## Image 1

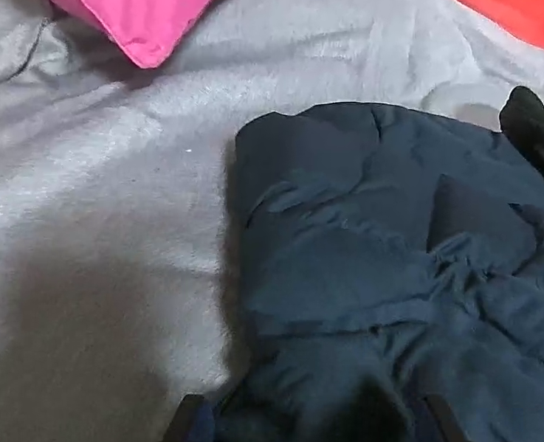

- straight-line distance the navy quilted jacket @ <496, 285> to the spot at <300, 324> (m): 0.079
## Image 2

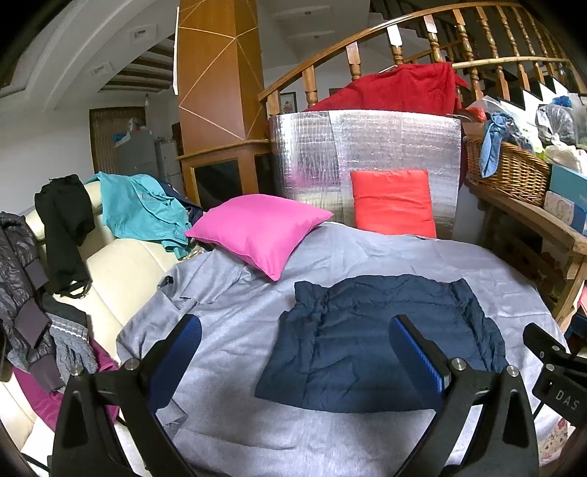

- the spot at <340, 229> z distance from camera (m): 0.862
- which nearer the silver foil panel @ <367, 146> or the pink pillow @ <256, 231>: pink pillow
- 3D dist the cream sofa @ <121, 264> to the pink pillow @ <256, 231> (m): 0.453
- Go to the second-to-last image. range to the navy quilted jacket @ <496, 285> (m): 0.161
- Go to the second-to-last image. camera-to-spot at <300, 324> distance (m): 0.152
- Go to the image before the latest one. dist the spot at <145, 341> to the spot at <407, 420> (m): 0.110
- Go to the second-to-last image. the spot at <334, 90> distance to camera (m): 0.350
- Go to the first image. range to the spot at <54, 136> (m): 0.254
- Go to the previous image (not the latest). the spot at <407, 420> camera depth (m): 0.131
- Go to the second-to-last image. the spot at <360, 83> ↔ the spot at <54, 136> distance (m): 0.244
